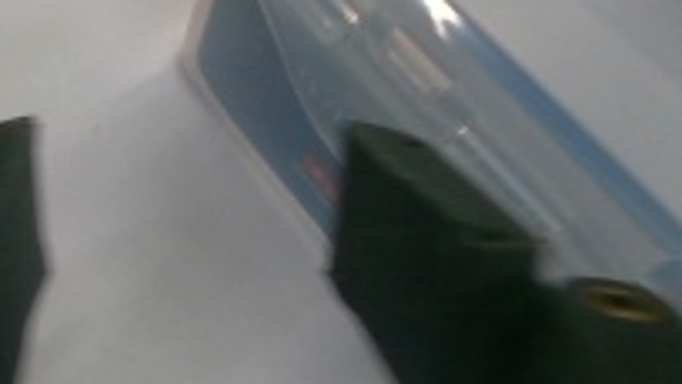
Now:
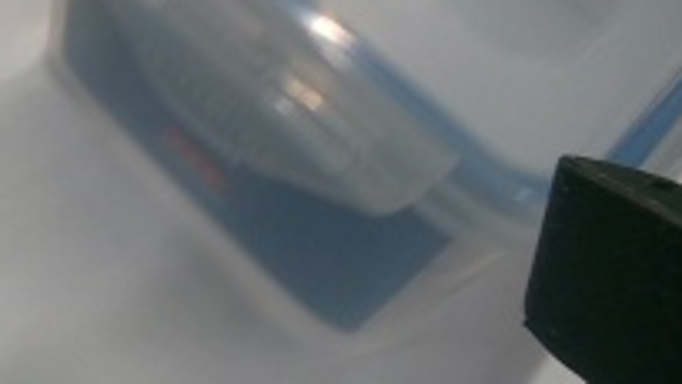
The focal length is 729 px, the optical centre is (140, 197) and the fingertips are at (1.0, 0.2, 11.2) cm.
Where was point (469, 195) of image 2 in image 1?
[672, 293]
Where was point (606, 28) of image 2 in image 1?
out of view
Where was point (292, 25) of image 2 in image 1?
[486, 84]
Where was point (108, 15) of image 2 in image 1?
[267, 38]
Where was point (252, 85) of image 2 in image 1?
[429, 139]
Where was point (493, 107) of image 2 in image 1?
out of view
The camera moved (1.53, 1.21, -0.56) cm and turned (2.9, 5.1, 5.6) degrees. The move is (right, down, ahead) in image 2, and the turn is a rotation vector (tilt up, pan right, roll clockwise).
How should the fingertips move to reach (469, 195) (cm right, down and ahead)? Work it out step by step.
In image 1: (672, 293)
Lens distortion: small
Corrected for the turn = (672, 293) rotated by (-2.9, -5.1, -5.6) degrees = (589, 277)
Shift in x = 589 - 469 = 120 px
Pixels from centre = 589 - 140 = 449 px
Depth = (focal length * move right - pixels from centre * move ahead) / shift = (729 * 1.53 - 449 * (-0.56)) / 120 = (1115.37 - (-251.44)) / 120 = 1366.81 / 120 = 11.4 cm
Right of the camera = (x - centre x) * depth / focal length = (469 - 140) * 11.4 / 729 = 5.1 cm
Down from the camera = (y - centre y) * depth / focal length = (195 - 197) * 11.4 / 729 = 0.0 cm
Offset = (right, down, depth) - fingertips = (5.1, 0.0, 11.4) - (1.0, 0.2, 11.2) = (4.1, -0.2, 0.2) cm
Between the fingers? maybe
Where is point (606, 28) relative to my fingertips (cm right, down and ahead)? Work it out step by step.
In image 1: out of view, so can't triangulate
Depth ≈ 13.3 cm
Right of the camera = (x - centre x) * depth / focal length = (606 - 140) * 13.3 / 729 = 8.5 cm
Down from the camera = (y - centre y) * depth / focal length = (28 - 197) * 13.3 / 729 = -3.1 cm
Offset = (right, down, depth) - fingertips = (8.5, -3.1, 13.3) - (1.0, 0.2, 11.2) = (7.5, -3.3, 2.1) cm
Between the fingers? no
